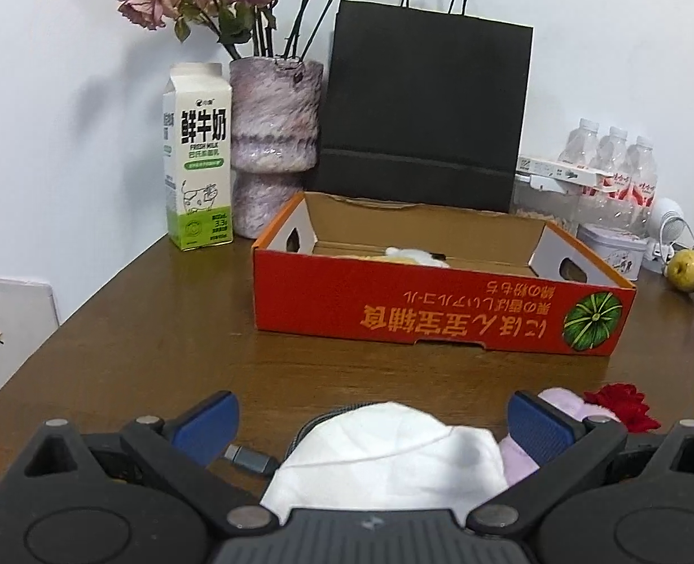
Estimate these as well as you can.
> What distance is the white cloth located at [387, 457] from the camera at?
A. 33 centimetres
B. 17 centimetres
B
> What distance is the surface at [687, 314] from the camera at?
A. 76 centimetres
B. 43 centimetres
B
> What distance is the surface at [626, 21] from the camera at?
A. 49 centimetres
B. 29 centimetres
A
